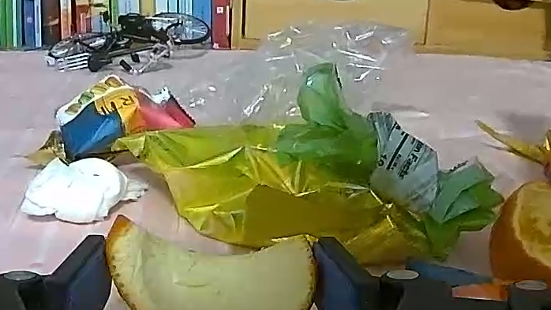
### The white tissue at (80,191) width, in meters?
Approx. 0.034 meters

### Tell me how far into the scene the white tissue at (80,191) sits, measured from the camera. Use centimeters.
Approx. 29.2 centimeters

